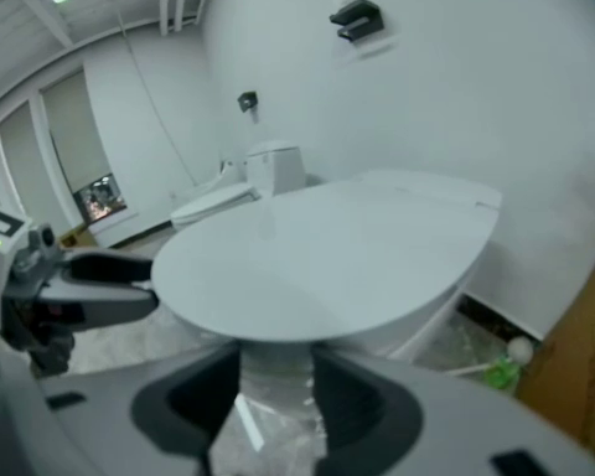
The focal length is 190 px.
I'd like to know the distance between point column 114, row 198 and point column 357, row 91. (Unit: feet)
9.4 feet.

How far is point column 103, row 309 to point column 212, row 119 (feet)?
8.9 feet.

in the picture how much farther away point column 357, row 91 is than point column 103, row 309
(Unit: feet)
1.9 feet.

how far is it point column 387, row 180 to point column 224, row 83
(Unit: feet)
7.2 feet.

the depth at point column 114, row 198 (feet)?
5.8 feet.

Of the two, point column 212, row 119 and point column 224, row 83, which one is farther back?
Point column 212, row 119.

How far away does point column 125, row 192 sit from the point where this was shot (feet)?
5.8 feet.

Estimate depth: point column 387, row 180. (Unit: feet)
1.6 feet.

